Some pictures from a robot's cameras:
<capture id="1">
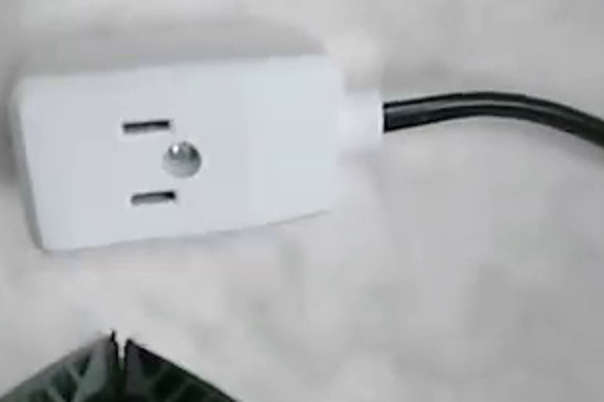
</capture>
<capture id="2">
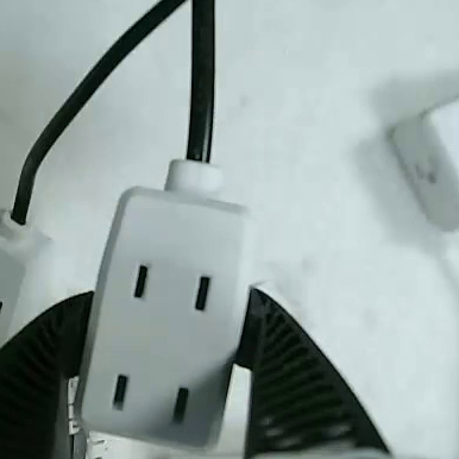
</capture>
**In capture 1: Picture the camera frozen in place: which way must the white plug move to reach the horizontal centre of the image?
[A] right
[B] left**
[A] right

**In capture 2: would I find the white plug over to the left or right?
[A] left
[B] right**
[B] right

